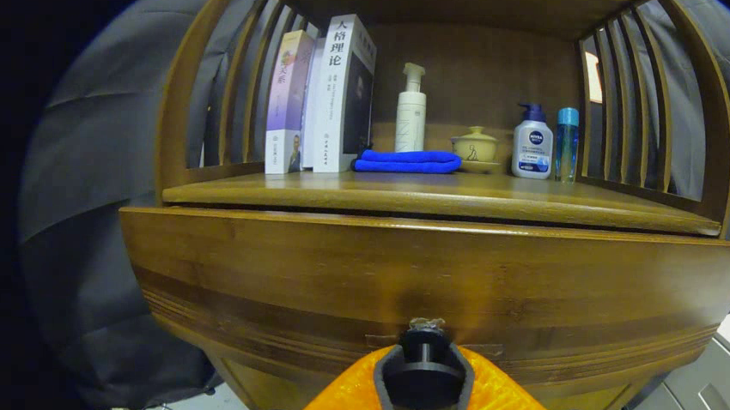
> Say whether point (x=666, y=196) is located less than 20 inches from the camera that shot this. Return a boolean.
true
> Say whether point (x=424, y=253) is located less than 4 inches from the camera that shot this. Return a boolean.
false
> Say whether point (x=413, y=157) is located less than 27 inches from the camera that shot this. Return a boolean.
true
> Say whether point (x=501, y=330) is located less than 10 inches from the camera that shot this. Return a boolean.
true
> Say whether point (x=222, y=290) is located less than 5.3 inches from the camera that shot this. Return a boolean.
false
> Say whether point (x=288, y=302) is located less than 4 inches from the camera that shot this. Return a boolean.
false
